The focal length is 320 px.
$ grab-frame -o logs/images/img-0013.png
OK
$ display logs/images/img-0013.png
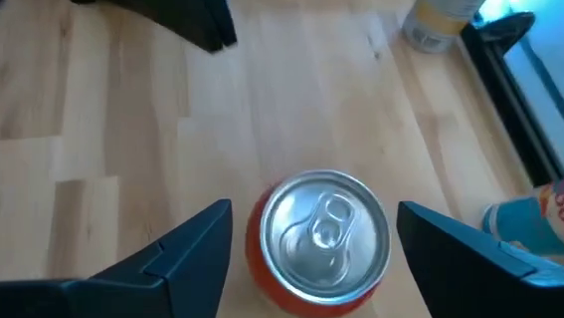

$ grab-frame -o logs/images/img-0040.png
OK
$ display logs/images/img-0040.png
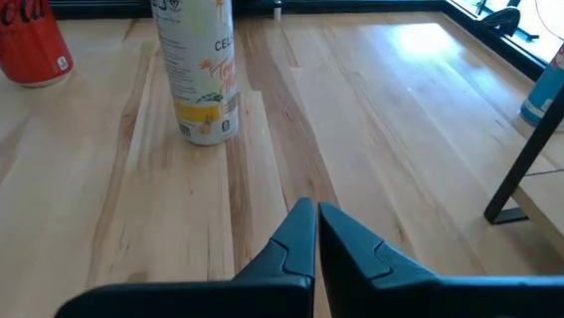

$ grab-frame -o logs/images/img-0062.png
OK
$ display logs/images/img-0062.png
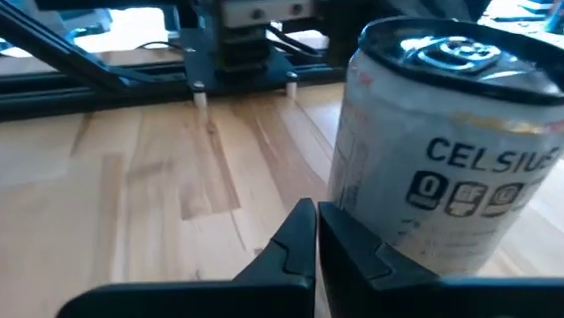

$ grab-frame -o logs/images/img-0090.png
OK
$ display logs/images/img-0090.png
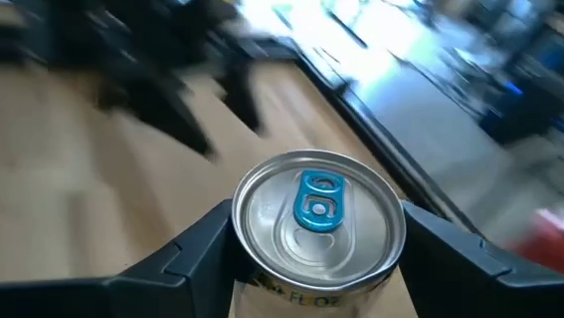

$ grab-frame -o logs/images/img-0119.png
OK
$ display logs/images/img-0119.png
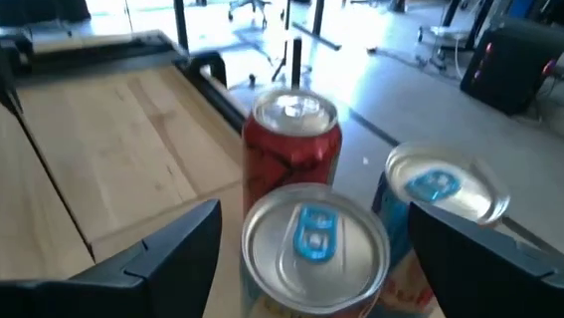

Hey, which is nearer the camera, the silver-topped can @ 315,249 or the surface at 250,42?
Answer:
the silver-topped can @ 315,249
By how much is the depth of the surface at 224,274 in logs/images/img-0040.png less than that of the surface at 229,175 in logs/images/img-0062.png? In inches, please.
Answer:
2.2 inches
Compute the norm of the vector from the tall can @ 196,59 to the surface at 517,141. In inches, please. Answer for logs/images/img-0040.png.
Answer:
roughly 12.9 inches
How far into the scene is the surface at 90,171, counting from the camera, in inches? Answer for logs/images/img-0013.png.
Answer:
roughly 10.0 inches
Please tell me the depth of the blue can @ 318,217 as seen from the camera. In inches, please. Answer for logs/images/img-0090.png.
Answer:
roughly 3.6 inches
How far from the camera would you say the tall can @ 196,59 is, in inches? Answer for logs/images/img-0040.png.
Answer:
roughly 9.9 inches
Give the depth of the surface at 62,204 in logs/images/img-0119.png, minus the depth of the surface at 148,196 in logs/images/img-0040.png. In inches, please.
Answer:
3.4 inches
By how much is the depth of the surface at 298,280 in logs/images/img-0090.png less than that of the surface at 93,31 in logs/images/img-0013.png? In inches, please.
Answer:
9.0 inches
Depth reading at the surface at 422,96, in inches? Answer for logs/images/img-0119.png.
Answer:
roughly 97.4 inches
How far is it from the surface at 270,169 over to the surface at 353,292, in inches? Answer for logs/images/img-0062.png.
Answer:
roughly 8.6 inches
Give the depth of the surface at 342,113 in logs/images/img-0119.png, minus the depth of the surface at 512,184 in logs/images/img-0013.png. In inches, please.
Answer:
75.9 inches
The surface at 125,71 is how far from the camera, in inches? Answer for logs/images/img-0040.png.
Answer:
roughly 15.7 inches
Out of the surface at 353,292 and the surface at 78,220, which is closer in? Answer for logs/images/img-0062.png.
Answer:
the surface at 353,292
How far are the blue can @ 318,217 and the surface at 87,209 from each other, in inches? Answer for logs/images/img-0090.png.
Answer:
roughly 12.0 inches
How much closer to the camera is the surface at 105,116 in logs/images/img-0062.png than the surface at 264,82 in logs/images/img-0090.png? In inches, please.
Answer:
8.9 inches
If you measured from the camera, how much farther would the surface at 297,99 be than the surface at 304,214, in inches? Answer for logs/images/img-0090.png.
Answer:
roughly 18.7 inches
